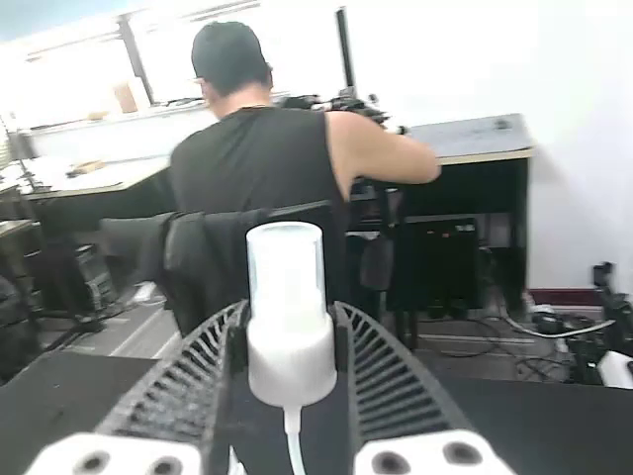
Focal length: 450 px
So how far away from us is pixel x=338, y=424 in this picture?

500mm

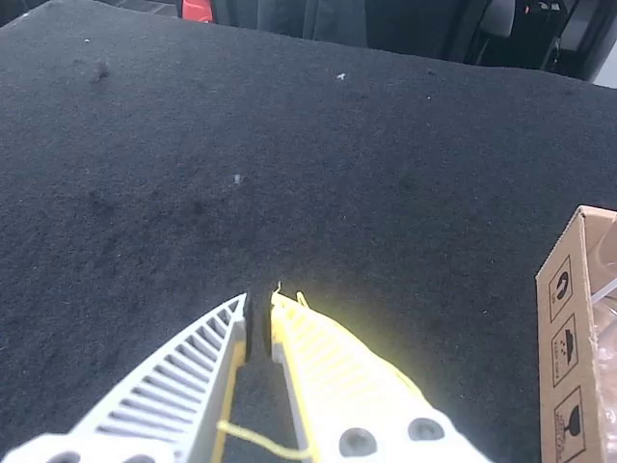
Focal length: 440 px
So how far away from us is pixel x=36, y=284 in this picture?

266mm

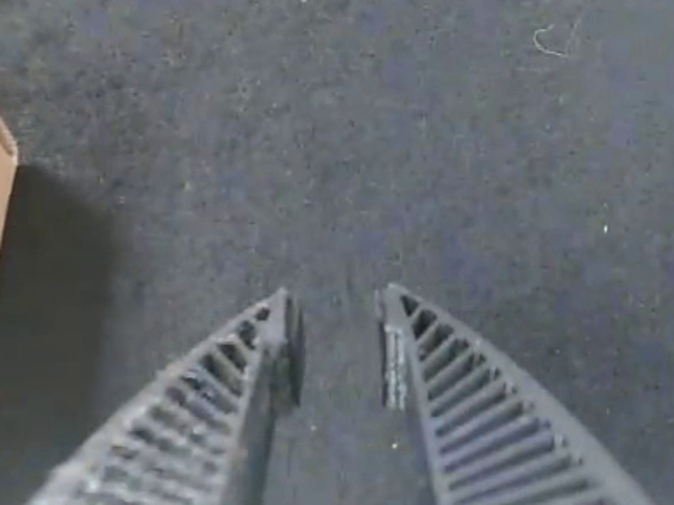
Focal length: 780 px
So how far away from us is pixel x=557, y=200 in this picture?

196mm

